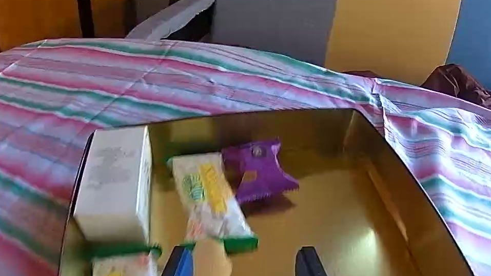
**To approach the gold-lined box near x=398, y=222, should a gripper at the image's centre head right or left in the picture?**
Right

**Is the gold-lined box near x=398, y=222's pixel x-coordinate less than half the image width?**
No

